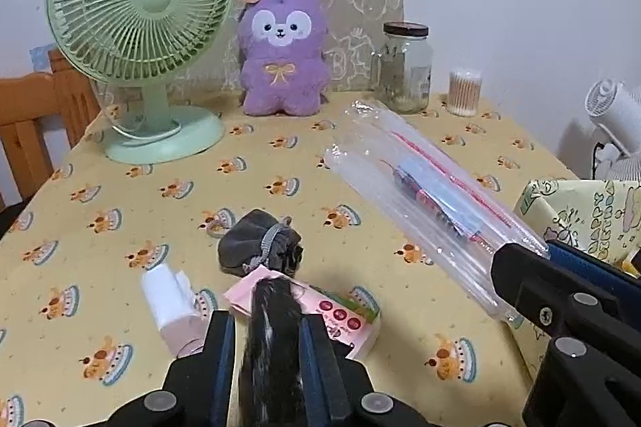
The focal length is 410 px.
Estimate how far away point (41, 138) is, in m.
0.719
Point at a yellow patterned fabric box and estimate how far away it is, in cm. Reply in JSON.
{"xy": [608, 218], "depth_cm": 23.6}
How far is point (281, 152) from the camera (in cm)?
51.0
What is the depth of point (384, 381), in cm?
23.4
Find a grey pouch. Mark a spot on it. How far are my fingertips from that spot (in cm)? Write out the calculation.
Where the fingertips would meet: at (261, 324), depth ≈ 13.1 cm
Grey pouch: at (259, 240), depth ≈ 30.6 cm
Forward = object depth - fingertip depth = 30.6 - 13.1 = 17.5 cm
Right of the fingertips ≈ -0.2 cm
Down from the fingertips ≈ -1.8 cm
Distance = √(forward² + right² + down²) = √(17.5² + (-0.2)² + (-1.8)²) = 17.6 cm
